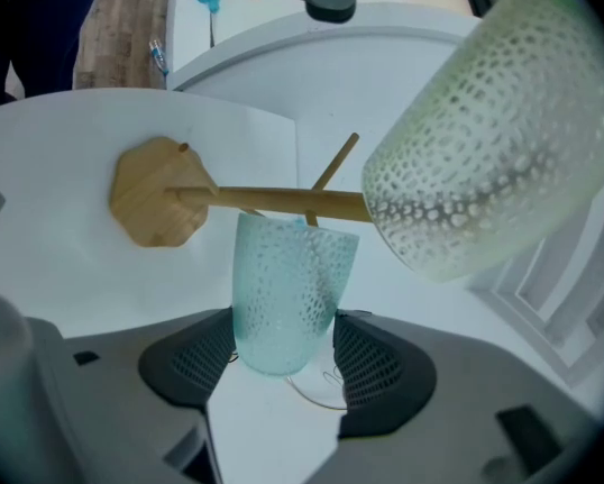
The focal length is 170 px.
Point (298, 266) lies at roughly 3.2 inches from the camera.
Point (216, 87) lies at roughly 20.6 inches from the camera.
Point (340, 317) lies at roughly 3.5 inches from the camera.
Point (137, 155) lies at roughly 5.1 inches from the camera.
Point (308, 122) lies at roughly 20.8 inches from the camera.
